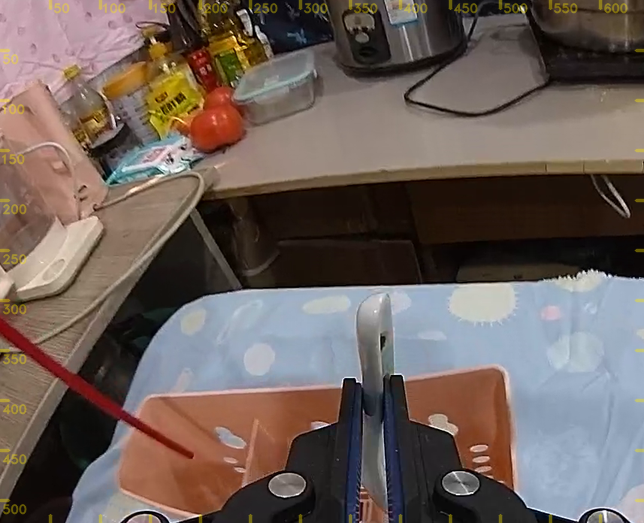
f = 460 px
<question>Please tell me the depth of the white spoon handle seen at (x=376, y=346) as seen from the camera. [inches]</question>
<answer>4.5 inches</answer>
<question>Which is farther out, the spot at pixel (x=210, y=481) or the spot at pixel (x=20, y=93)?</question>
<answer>The spot at pixel (x=20, y=93)</answer>
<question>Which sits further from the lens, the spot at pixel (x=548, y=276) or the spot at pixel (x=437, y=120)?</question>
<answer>The spot at pixel (x=548, y=276)</answer>
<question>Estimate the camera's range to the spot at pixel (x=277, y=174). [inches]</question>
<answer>24.9 inches</answer>
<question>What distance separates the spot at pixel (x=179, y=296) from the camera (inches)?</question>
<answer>31.1 inches</answer>
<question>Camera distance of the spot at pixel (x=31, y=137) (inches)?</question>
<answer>23.0 inches</answer>
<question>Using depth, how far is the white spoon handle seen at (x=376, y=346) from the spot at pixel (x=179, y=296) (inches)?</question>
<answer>28.6 inches</answer>
